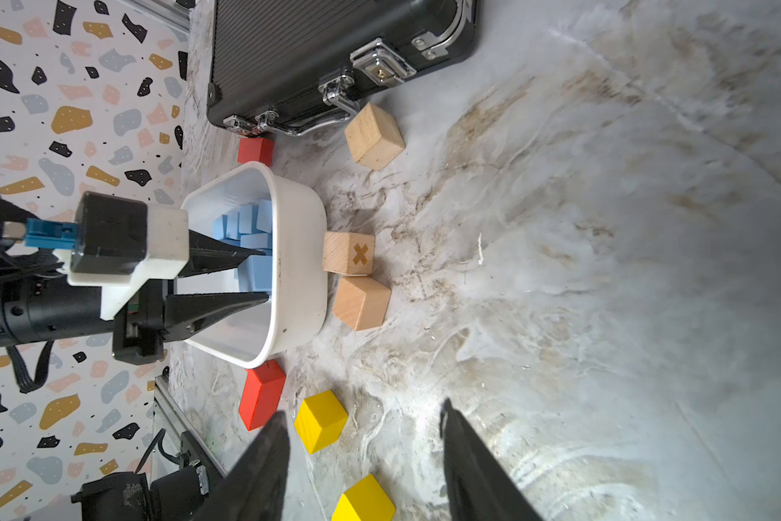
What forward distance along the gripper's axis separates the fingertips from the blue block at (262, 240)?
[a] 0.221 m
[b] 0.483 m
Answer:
a
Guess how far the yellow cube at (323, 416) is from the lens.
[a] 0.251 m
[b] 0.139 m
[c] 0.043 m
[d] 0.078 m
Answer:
a
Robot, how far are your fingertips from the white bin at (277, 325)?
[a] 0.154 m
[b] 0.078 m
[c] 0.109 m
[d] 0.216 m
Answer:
a
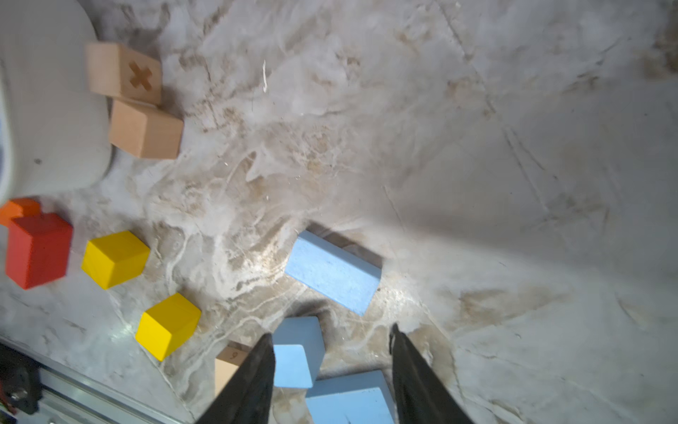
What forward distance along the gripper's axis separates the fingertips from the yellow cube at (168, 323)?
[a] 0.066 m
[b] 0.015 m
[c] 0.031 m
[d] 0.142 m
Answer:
a
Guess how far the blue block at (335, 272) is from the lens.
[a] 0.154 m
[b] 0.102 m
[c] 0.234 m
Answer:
a
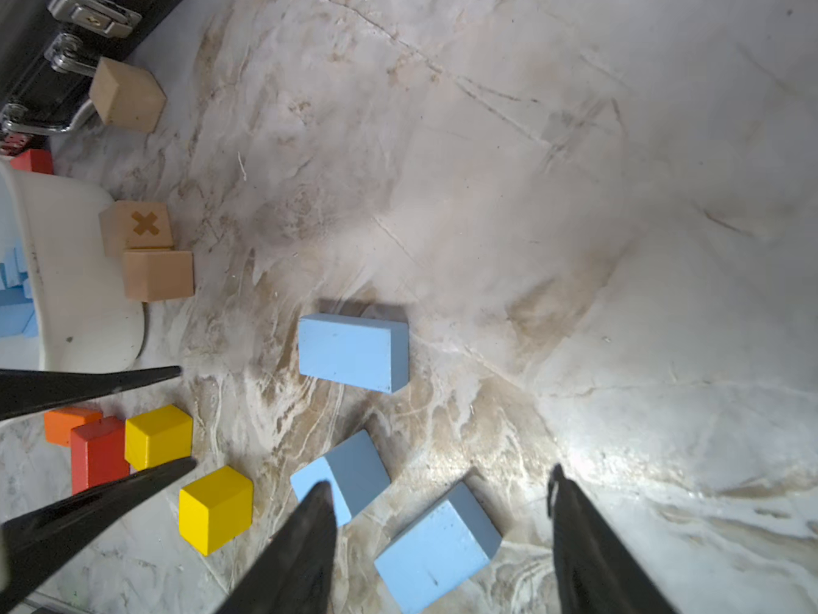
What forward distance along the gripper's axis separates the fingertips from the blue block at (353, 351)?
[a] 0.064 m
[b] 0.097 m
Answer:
b
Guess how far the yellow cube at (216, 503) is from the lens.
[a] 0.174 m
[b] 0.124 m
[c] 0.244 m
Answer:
c
